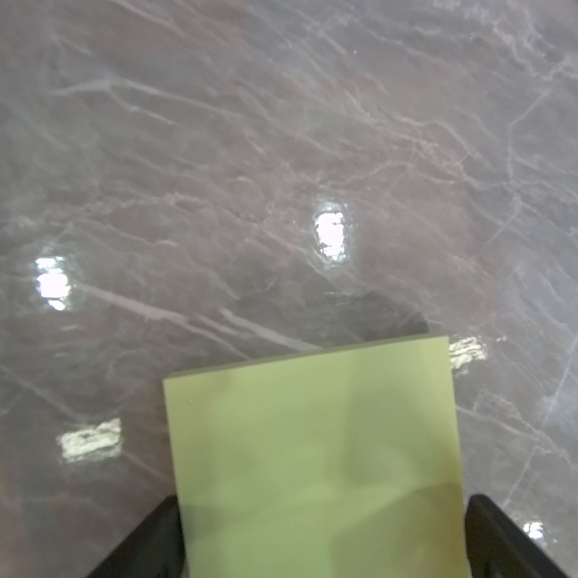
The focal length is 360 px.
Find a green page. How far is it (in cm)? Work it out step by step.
Position in the image: (316, 447)
Opposite edges: (182, 516), (461, 485)
Apparent span = √((461 - 182)² + (516 - 485)²) = 281 px
Physical span ≈ 7.2 cm
Distance = focal length × physical span / apparent span = 360 × 7.2 / 281 = 9.2 cm
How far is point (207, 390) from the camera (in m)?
0.089
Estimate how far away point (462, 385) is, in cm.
11.5
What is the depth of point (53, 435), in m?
0.090
